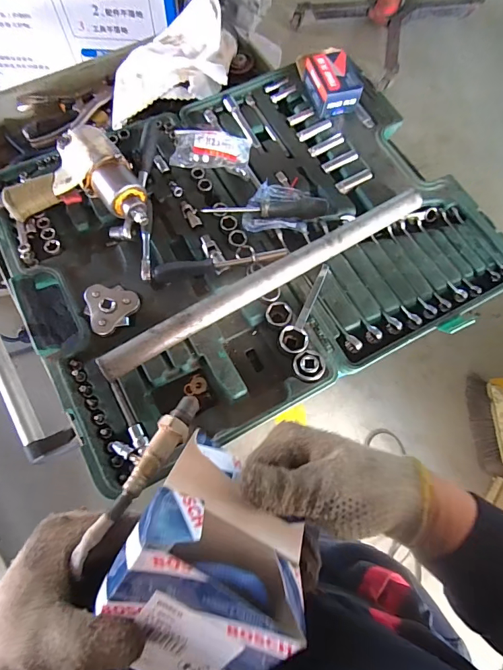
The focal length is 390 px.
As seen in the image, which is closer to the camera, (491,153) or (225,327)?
(225,327)

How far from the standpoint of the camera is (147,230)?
1.899 ft

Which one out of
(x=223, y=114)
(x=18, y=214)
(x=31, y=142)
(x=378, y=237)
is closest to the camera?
(x=18, y=214)

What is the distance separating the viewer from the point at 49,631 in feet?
0.759

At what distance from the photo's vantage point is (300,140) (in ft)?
2.278

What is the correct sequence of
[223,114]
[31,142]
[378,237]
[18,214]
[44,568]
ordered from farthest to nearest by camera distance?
[31,142] > [223,114] > [378,237] > [18,214] > [44,568]

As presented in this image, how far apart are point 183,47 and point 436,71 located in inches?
71.75

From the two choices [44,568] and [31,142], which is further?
[31,142]

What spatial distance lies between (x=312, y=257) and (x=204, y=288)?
0.165 meters

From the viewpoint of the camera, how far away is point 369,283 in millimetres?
600

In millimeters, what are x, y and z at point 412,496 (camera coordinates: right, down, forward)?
(112, 113, 280)

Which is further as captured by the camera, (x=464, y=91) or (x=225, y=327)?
(x=464, y=91)

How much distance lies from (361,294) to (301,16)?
2.133m

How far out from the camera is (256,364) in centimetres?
55.8

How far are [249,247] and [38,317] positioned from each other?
312mm

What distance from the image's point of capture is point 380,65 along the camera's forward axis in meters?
2.117

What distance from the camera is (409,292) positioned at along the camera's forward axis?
0.599 meters

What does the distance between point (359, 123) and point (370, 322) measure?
36.7 cm

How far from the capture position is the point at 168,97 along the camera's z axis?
2.526 feet

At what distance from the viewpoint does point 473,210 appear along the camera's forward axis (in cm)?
64.1

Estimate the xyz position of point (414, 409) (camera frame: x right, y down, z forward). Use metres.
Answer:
(0.628, 0.288, 1.550)

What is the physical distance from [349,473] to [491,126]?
235.5 cm

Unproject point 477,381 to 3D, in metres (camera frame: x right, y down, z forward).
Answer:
(0.835, 0.174, 1.496)
